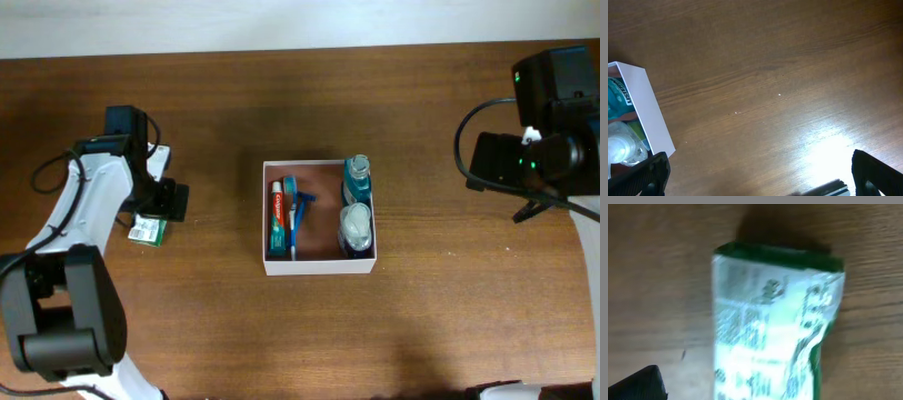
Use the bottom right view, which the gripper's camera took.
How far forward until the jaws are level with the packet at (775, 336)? 24 millimeters.
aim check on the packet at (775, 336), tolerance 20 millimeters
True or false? True.
